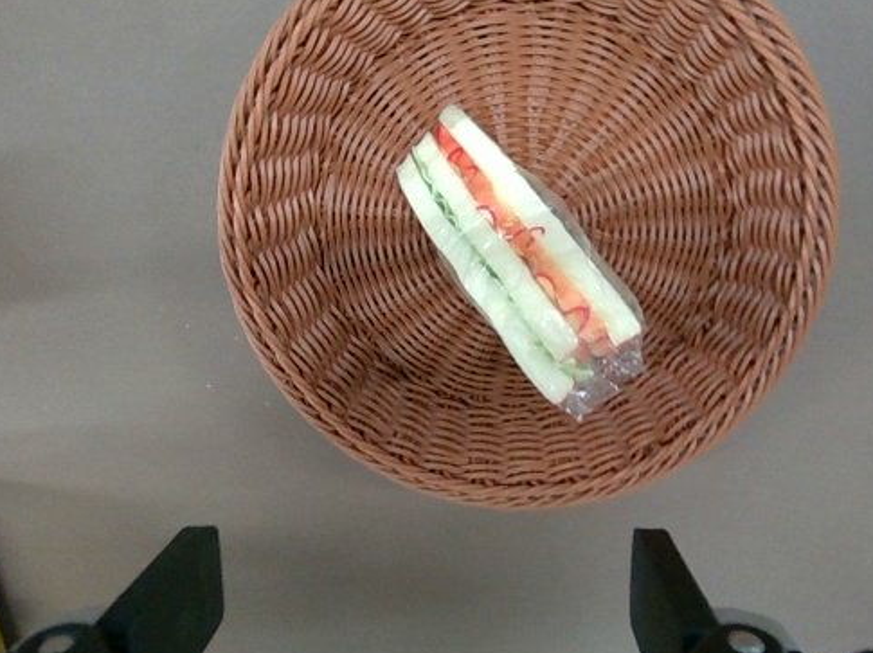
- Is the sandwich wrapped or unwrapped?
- Wrapped in clear plastic
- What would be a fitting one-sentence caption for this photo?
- A plastic-wrapped sandwich lies in a round brown woven basket on a grey surface.
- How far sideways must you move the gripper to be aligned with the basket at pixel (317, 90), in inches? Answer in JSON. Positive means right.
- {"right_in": -2.6}
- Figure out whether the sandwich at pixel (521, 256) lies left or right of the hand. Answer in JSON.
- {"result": "right"}
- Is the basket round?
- Yes, it's round.
